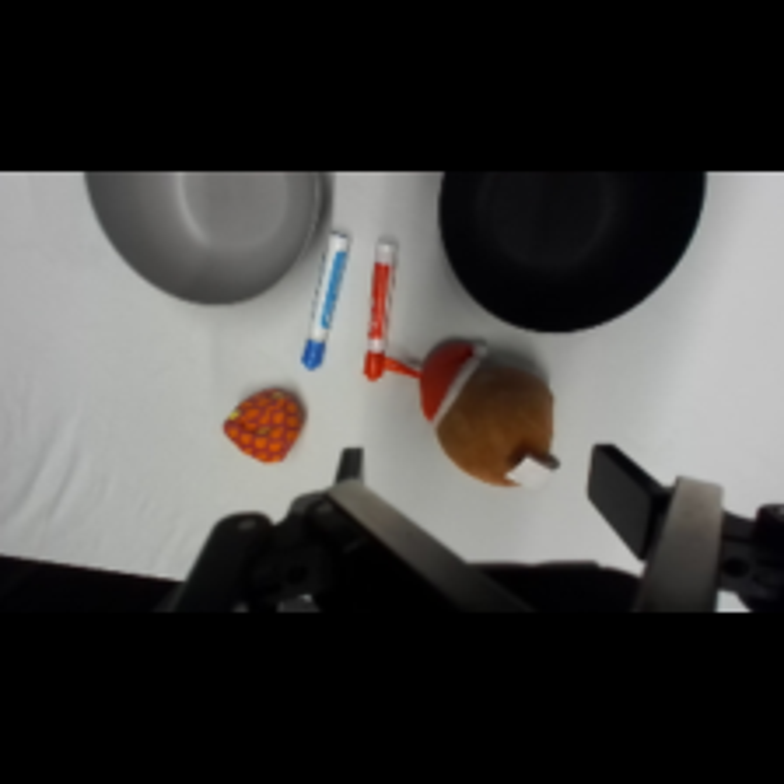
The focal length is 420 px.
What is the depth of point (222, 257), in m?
0.38
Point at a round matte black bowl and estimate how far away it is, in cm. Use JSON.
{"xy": [572, 246], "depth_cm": 35.4}
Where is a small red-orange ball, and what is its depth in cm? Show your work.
Position in the image: (264, 421)
Edge pixels: (244, 453), (290, 392)
Size in the image = √((290 - 244)² + (453 - 392)²) = 76 px
Real size ≈ 7.1 cm
Distance from the camera = focal length · real size / size in the image = 420 · 7.1 / 76 = 39.2 cm
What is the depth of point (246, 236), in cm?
37.5
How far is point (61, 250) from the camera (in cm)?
39.5
